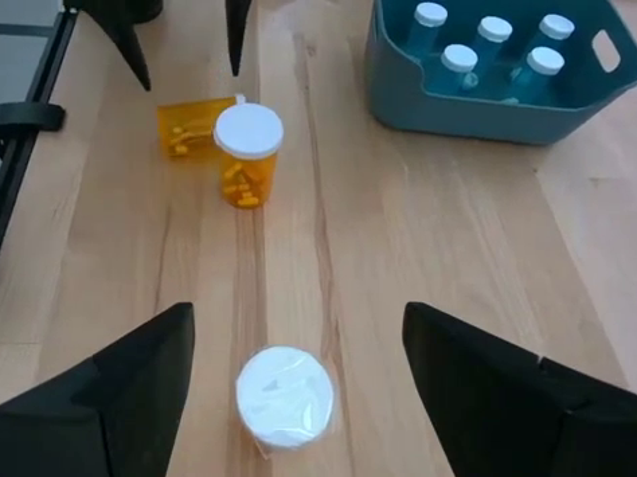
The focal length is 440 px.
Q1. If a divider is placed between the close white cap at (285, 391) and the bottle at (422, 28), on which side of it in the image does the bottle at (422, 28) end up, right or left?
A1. right

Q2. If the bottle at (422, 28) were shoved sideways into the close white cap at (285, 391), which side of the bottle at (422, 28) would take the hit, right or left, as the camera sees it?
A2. left

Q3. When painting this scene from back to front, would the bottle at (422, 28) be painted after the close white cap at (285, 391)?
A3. no

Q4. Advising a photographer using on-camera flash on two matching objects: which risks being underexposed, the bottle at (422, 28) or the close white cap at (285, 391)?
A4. the bottle

